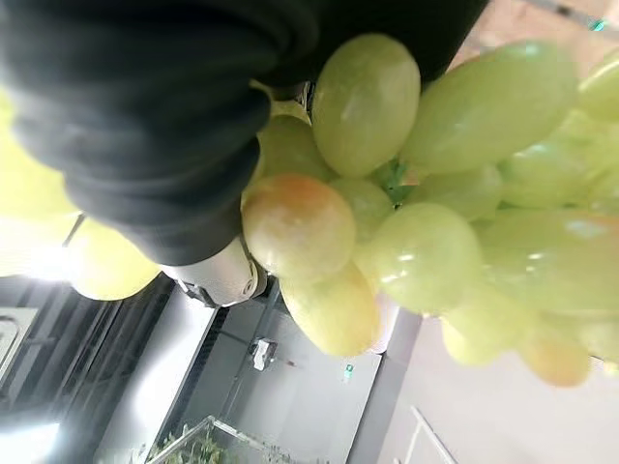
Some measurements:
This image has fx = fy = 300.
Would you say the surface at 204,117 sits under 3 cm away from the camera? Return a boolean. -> False
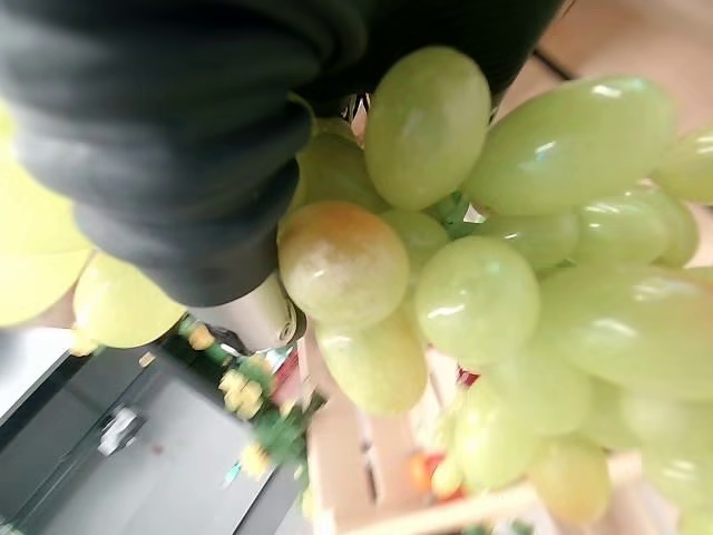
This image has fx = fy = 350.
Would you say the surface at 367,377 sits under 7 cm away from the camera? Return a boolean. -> False
